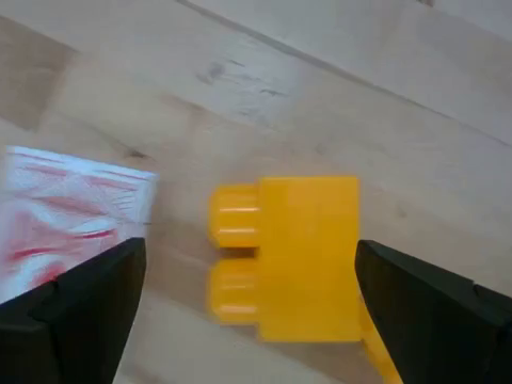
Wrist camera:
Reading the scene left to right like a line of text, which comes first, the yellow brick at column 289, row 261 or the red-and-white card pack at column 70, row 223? the red-and-white card pack
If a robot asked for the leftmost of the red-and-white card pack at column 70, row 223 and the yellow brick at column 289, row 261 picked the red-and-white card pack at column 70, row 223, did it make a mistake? no
